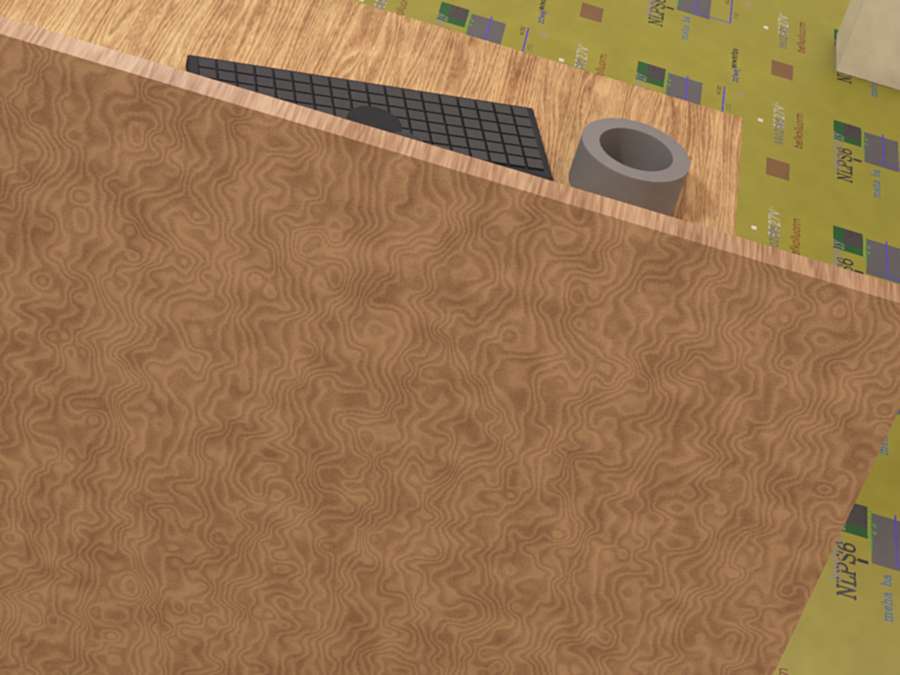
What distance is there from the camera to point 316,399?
1.45 metres

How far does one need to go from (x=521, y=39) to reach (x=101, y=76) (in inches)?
106.57

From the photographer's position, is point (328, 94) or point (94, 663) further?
point (328, 94)

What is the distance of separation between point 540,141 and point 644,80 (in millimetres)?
1761

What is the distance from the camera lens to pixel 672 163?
223.2 cm

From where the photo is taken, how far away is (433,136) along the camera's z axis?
7.279 ft

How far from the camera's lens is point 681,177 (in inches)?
87.23

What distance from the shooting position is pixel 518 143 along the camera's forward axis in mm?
2249

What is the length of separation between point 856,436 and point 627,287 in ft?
0.58

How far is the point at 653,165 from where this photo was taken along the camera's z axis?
227.7 centimetres

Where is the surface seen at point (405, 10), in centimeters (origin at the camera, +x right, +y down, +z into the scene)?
(-7.8, -57.3, 397.3)

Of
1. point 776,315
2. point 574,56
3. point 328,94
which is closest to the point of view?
point 776,315

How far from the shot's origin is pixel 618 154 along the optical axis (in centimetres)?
228.3

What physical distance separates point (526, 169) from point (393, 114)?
0.16 m

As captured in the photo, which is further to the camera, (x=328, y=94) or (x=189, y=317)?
(x=328, y=94)

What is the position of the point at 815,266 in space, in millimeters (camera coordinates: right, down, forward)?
(219, -42, 1357)

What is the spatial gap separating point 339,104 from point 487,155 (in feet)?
0.50

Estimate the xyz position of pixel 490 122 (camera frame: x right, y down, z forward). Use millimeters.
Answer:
(41, -215, 2268)

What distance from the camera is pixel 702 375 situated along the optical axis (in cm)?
139.8

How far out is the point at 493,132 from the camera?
2258 millimetres

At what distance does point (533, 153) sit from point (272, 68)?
27.2 cm

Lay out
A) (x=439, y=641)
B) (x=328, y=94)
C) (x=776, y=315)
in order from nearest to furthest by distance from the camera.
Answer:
(x=776, y=315), (x=439, y=641), (x=328, y=94)
